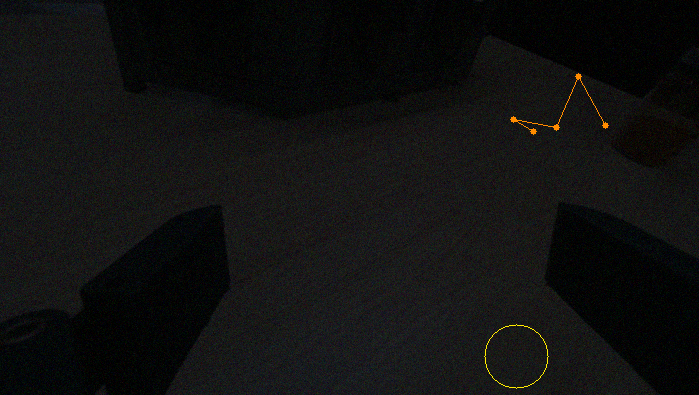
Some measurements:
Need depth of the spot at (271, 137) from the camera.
It's about 27.6 cm away.

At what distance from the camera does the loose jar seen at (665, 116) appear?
Maybe 32.6 cm.

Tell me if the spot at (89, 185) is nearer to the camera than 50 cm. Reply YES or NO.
YES

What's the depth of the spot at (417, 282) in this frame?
Maybe 19.2 cm.

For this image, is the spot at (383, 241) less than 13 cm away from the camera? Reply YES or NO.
NO

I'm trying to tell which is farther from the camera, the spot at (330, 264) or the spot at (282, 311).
the spot at (330, 264)

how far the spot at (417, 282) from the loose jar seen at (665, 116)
I get 31.1 cm.

